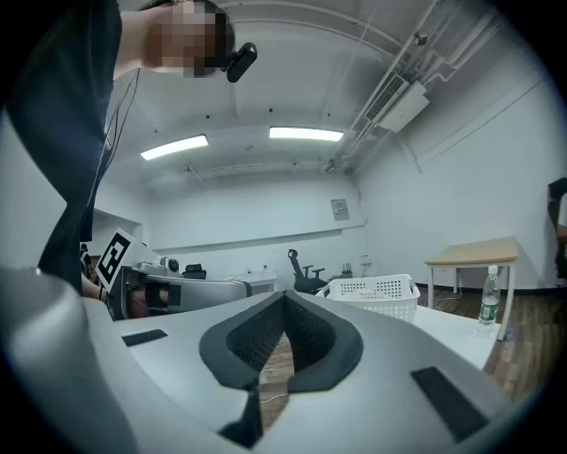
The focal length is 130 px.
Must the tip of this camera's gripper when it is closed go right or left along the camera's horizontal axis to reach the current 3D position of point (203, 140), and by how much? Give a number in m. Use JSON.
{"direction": "left", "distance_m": 1.191}

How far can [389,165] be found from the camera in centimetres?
228.0

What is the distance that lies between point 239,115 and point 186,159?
158.6 centimetres

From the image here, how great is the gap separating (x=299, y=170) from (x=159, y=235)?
13.020 ft

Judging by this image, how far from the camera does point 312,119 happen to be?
2130 millimetres

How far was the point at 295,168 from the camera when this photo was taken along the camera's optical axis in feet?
9.85

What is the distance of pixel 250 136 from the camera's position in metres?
2.31

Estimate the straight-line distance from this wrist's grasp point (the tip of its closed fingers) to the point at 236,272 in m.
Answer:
3.07

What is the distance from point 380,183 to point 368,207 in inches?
27.87

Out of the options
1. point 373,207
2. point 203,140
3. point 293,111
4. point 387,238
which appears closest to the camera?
point 203,140

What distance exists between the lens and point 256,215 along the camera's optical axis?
9.933 ft

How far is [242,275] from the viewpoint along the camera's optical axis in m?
2.54

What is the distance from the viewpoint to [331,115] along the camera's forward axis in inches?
81.91

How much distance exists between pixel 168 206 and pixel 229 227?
5.814ft

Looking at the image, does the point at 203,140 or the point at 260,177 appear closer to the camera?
the point at 203,140

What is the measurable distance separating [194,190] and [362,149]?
4.34 metres

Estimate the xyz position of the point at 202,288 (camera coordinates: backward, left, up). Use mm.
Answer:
(-106, 75, -57)

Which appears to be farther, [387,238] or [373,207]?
[373,207]

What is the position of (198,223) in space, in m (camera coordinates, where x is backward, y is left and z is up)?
(-2.829, 2.021, 0.084)

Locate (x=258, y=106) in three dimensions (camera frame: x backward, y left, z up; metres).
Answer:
(-1.761, 0.432, 1.970)

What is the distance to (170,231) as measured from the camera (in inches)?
106.04

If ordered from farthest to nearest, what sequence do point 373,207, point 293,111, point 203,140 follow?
point 373,207 > point 293,111 > point 203,140

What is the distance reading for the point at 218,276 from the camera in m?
2.76

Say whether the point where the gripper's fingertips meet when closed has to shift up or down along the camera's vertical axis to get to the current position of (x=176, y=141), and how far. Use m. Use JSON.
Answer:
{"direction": "up", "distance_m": 1.315}

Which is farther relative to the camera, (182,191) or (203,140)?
(182,191)

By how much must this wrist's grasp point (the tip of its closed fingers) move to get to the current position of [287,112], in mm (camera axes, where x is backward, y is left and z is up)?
(-1842, -59, 2067)

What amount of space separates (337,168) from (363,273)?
2872 mm
